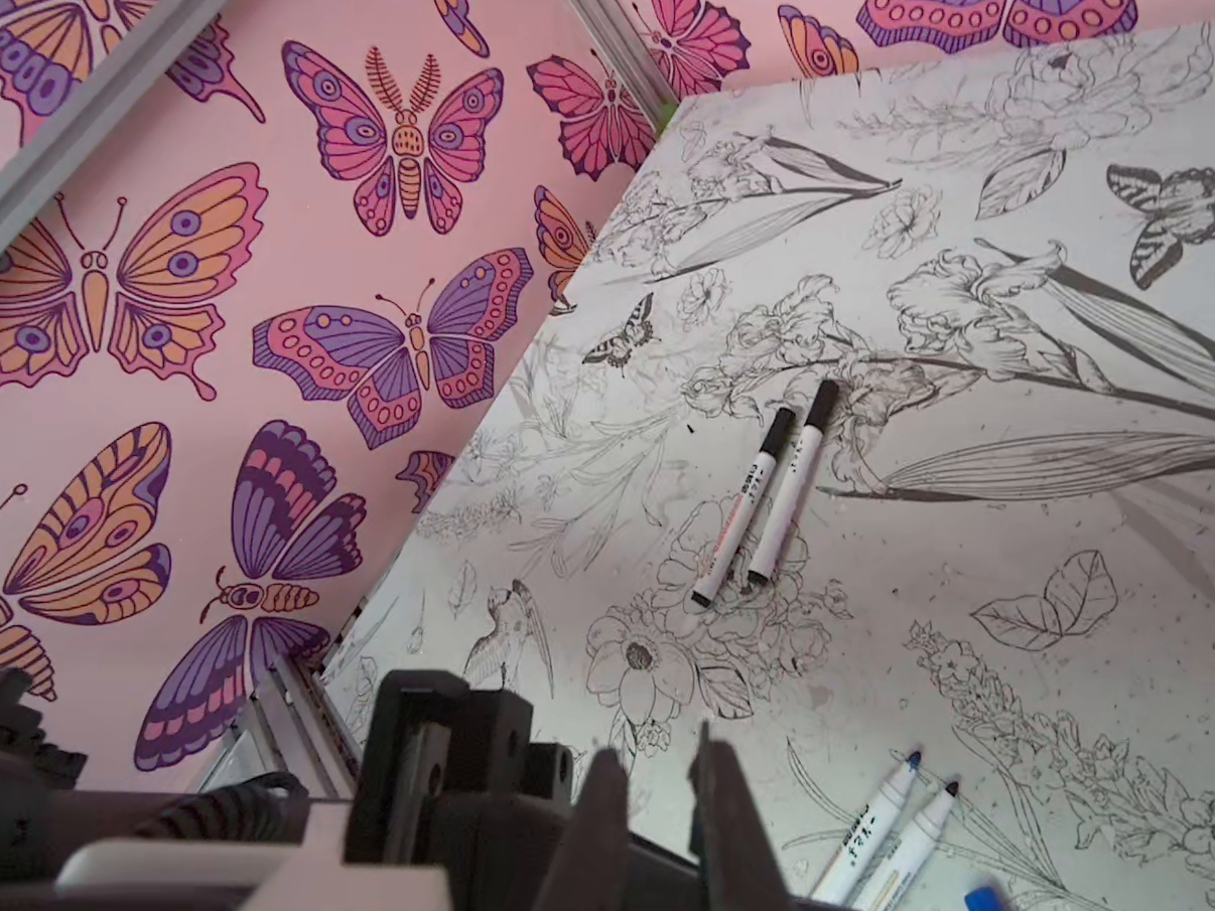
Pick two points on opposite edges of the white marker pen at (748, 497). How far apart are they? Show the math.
Real size ≈ 13.7 cm
Opposite edges: (699, 604), (790, 409)
Size in pixels = √((790 - 699)² + (604 - 409)²) = 215 px
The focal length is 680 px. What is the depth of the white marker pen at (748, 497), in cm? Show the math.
Depth = focal length × real size / size in pixels = 680 × 13.7 / 215 = 43.3 cm
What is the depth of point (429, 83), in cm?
67.9
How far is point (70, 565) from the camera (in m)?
0.564
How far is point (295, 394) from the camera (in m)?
0.651
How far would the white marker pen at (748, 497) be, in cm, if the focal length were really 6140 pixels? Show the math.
Depth = focal length × real size / size in pixels = 6140 × 13.7 / 215 = 391.2 cm
